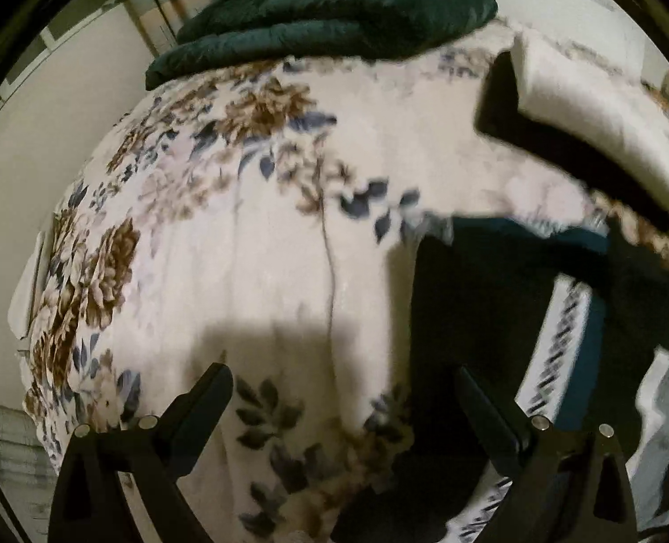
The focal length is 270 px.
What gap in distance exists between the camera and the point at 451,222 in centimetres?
16.1

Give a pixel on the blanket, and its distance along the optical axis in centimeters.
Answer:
(251, 259), 20.0 centimeters

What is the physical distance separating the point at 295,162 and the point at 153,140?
32.3 centimetres

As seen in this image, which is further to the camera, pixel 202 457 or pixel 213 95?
pixel 213 95

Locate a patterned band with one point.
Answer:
(558,352)

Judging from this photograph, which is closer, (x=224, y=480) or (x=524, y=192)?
(x=224, y=480)

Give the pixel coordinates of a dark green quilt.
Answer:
[332, 23]

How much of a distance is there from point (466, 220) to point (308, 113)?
22.4cm

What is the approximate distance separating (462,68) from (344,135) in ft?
0.83

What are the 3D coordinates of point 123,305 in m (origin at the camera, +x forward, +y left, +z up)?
(0.212, 0.212, -0.031)

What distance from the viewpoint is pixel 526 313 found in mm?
123

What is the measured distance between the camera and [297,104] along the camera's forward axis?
0.964ft

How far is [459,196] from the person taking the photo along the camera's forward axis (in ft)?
0.63

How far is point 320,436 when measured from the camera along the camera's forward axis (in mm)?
138

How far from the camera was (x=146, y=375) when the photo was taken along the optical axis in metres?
0.17

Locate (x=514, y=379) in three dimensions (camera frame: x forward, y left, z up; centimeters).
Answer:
(11.1, -9.3, -5.5)

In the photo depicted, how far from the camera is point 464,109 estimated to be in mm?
243

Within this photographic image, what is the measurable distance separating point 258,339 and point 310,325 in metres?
0.04

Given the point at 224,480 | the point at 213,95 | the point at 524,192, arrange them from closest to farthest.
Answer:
the point at 224,480, the point at 524,192, the point at 213,95

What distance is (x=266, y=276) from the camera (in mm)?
191
